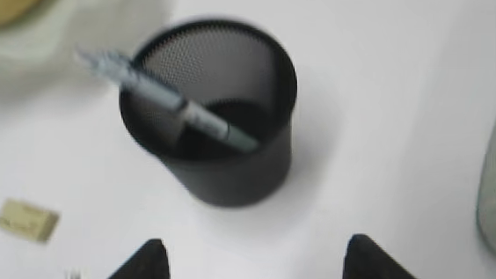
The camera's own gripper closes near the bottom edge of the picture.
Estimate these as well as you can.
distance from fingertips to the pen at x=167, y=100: 129 millimetres
